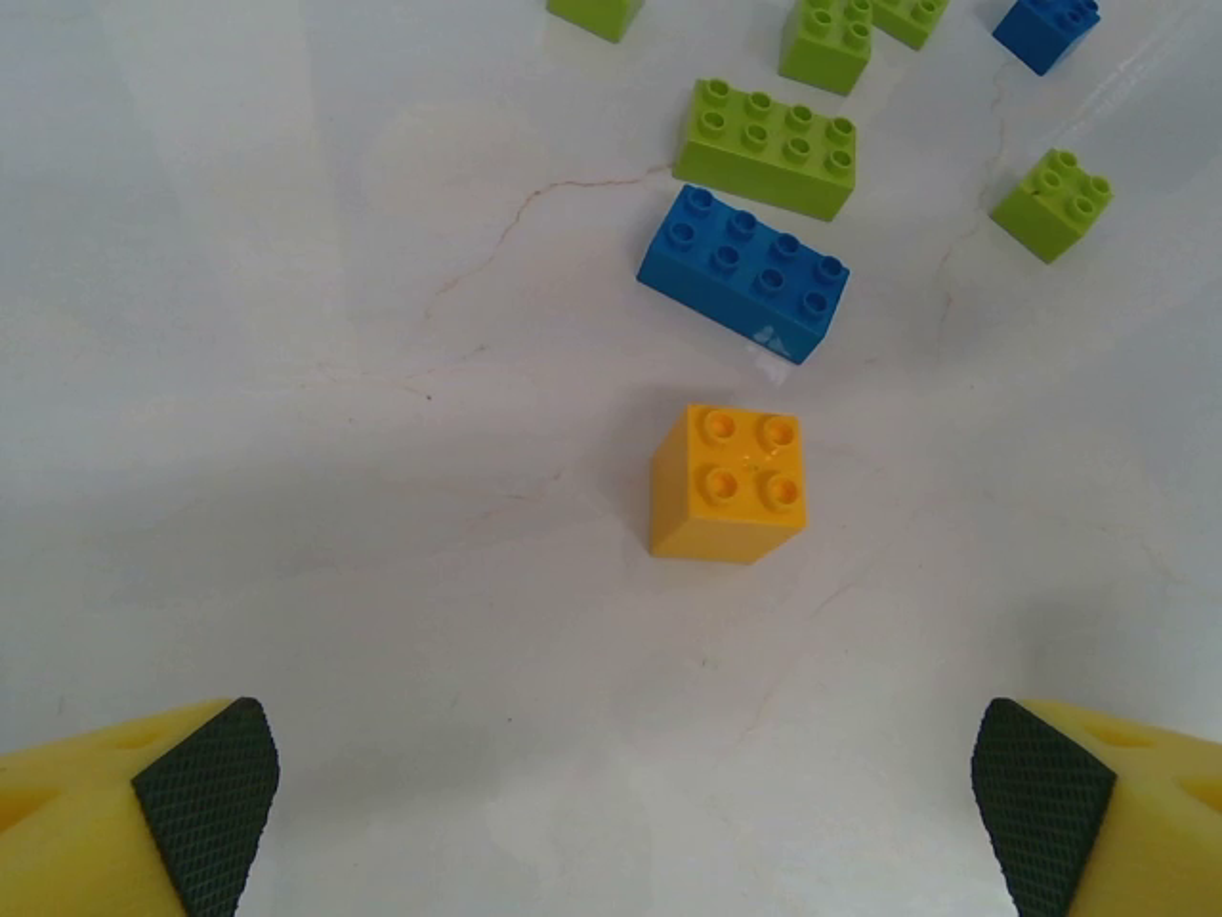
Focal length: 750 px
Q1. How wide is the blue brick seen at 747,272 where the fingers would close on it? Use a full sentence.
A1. Width-wise, the blue brick seen at 747,272 comes in at 36 mm.

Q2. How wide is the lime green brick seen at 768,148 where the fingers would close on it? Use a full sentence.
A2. Width-wise, the lime green brick seen at 768,148 comes in at 37 mm.

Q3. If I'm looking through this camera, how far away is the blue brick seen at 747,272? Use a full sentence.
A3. In camera coordinates, the blue brick seen at 747,272 has a depth of 243 mm.

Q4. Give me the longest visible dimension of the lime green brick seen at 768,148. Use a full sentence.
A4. Tip to tip, the lime green brick seen at 768,148 measures about 64 mm.

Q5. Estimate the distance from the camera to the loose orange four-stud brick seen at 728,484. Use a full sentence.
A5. The camera is separated from the loose orange four-stud brick seen at 728,484 by 190 mm.

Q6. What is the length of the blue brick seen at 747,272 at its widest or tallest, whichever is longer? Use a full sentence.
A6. Measured end to end, the blue brick seen at 747,272 is approximately 63 mm.

